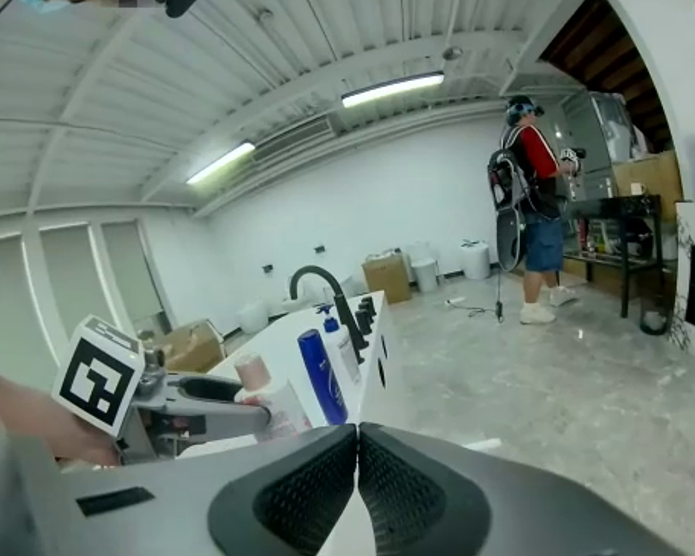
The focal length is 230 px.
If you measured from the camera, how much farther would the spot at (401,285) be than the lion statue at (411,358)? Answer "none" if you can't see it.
none
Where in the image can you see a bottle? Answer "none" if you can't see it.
(264,396)
